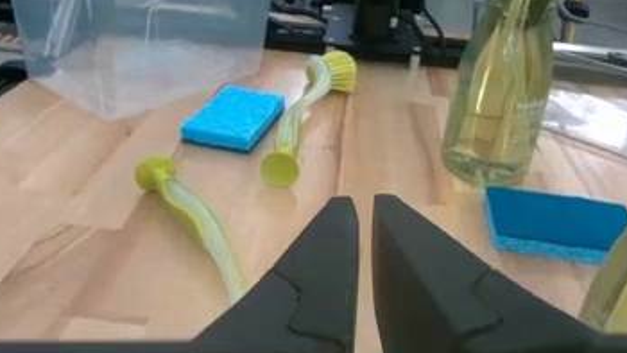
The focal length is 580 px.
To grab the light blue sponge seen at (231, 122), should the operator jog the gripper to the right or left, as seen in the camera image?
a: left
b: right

a

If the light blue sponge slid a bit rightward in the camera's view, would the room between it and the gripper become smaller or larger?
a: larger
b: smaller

b

